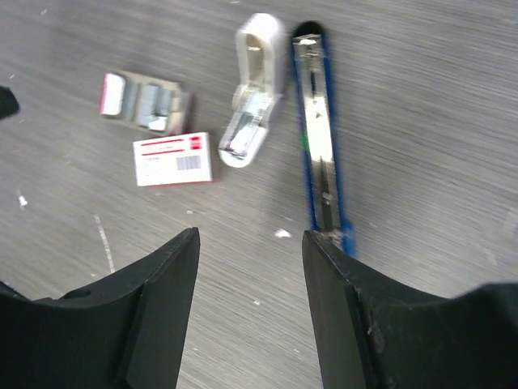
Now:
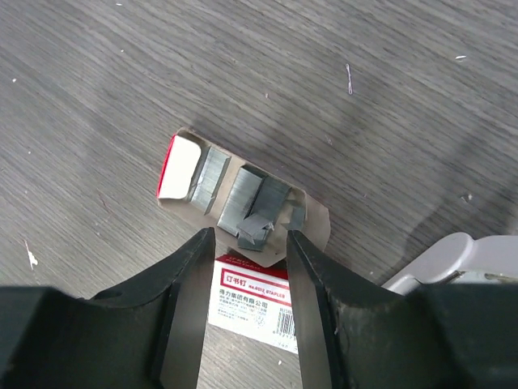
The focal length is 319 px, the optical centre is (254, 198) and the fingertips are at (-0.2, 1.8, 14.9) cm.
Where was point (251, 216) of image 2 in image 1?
[155, 112]
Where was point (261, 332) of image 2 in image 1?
[168, 178]
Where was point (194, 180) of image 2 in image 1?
[122, 101]
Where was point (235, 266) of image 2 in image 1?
[147, 140]
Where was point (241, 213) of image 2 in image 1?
[150, 111]
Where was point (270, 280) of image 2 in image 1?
[169, 140]
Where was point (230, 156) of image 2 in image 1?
[140, 81]
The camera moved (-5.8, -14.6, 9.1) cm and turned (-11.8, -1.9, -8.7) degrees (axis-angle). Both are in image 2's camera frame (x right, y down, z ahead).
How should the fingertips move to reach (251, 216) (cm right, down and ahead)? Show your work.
In image 1: (155, 112)
Lens distortion: small
Corrected for the turn = (155, 112) rotated by (11.8, 1.9, 8.7) degrees = (179, 23)
Parallax in y = 23 - 216 = -193 px
Pixels from centre = 23 - 198 = -175 px
Depth = (focal length × move down - pixels from centre × move ahead) / parallax = (319 × (-14.6) - (-175) × 9.1) / (-193) = (-4657.4 - (-1592.5)) / (-193) = -3064.9 / (-193) = 15.9 cm
Right of the camera = (x - centre x) × depth / focal length = (251 - 254) × 15.9 / 319 = -0.1 cm
Down from the camera = (y - centre y) × depth / focal length = (216 - 198) × 15.9 / 319 = 0.9 cm
From the fingertips = (right, down, depth) - fingertips = (-0.1, 0.9, 15.9) - (-0.2, 1.8, 14.9) = (0.1, -0.9, 1.0) cm
Is that point where the fingertips would close? maybe
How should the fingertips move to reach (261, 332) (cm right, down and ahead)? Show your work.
In image 1: (168, 178)
Lens distortion: small
Corrected for the turn = (168, 178) rotated by (11.8, 1.9, 8.7) degrees = (185, 98)
Parallax in y = 98 - 332 = -234 px
Pixels from centre = 98 - 198 = -100 px
Depth = (focal length × move down - pixels from centre × move ahead) / parallax = (319 × (-14.6) - (-100) × 9.1) / (-234) = (-4657.4 - (-910)) / (-234) = -3747.4 / (-234) = 16.0 cm
Right of the camera = (x - centre x) × depth / focal length = (261 - 254) × 16.0 / 319 = 0.4 cm
Down from the camera = (y - centre y) × depth / focal length = (332 - 198) × 16.0 / 319 = 6.7 cm
From the fingertips = (right, down, depth) - fingertips = (0.4, 6.7, 16.0) - (-0.2, 1.8, 14.9) = (0.6, 4.9, 1.1) cm
Is that point where the fingertips would close? no
